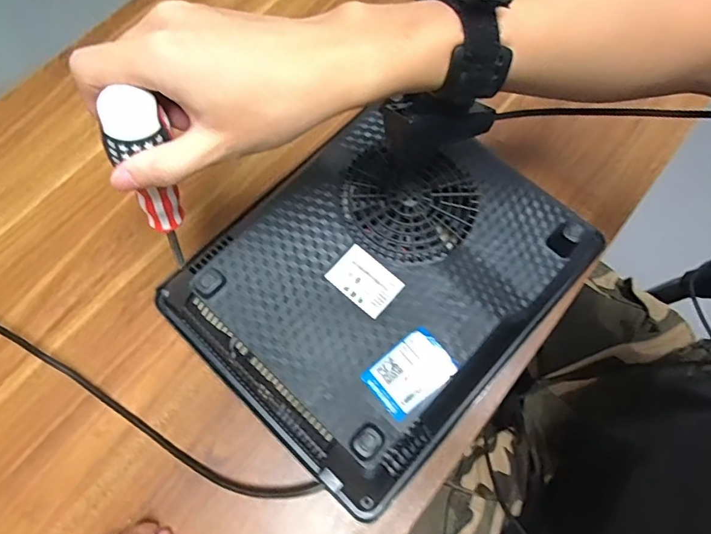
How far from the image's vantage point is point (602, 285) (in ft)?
2.081

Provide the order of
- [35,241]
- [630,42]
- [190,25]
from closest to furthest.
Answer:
[190,25] → [630,42] → [35,241]

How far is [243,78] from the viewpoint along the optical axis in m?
0.229

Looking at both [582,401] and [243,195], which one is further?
[582,401]

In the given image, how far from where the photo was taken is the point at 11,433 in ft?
1.306

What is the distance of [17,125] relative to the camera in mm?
504

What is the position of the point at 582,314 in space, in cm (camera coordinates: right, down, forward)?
(29.7, 6.3, 62.2)

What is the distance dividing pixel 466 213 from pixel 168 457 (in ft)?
1.092

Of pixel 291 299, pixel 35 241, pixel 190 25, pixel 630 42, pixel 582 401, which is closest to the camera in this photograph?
pixel 190 25

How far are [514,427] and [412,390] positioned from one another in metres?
0.285

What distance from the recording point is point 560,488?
51.9 cm

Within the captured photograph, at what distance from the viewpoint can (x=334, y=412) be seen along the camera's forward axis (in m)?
0.363

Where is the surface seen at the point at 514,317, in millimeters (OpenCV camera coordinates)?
(135, 43, 402)

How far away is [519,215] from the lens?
438 mm

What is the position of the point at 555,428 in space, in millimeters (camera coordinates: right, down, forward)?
(238, 192, 563)

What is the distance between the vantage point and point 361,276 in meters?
0.400

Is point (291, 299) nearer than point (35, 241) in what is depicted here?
Yes

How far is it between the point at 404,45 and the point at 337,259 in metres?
0.198

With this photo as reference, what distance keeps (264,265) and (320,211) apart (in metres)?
0.069

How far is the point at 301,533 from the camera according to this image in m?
0.385

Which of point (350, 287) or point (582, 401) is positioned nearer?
point (350, 287)

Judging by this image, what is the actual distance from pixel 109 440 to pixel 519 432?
1.488ft

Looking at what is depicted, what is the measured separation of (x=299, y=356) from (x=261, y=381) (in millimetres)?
56
